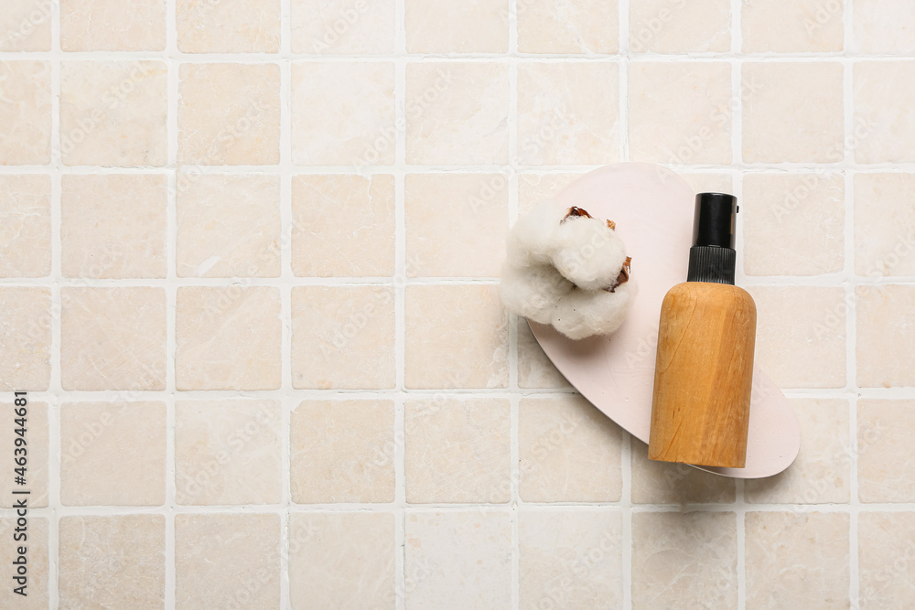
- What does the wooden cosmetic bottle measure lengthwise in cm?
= 11.1
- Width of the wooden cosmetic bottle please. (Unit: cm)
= 3.8
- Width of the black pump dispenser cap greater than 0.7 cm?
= yep
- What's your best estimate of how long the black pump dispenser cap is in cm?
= 3.7
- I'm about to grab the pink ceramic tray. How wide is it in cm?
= 9.8
